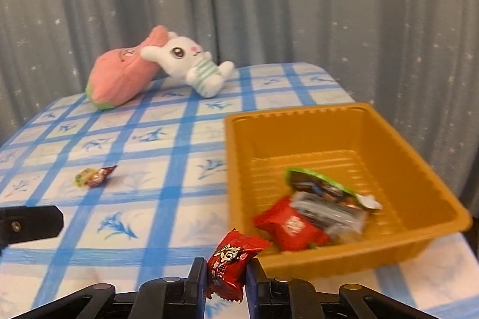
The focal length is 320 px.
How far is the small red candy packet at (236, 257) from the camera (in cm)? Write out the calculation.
Actual size ≈ 2.9 cm
Edges: (217, 294), (248, 235)
Size in pixels = sqrt((248 - 217)^2 + (294 - 235)^2) = 67 px
Depth = focal length * actual size / size in pixels = 320 * 2.9 / 67 = 13.9 cm
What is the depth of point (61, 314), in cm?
7.3
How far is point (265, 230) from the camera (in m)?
0.302
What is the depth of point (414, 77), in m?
0.901
